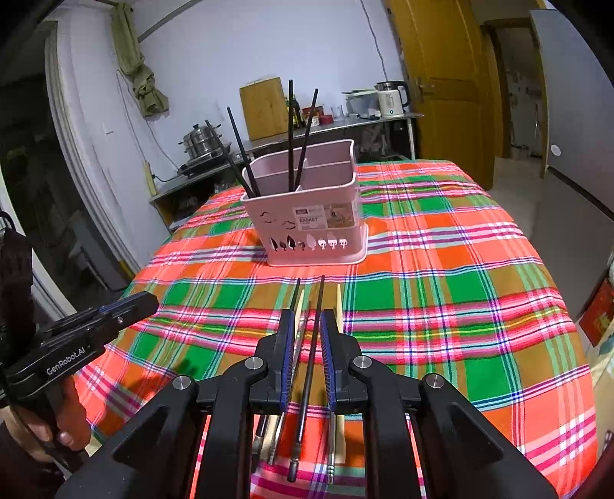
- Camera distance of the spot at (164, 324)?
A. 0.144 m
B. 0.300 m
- B. 0.300 m
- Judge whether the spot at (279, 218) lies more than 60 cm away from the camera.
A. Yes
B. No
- B. No
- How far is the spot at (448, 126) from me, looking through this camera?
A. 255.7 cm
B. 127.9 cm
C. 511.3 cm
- B. 127.9 cm
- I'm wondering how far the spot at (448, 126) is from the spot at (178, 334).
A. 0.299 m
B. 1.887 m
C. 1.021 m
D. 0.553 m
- B. 1.887 m
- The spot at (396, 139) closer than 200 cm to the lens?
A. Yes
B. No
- A. Yes
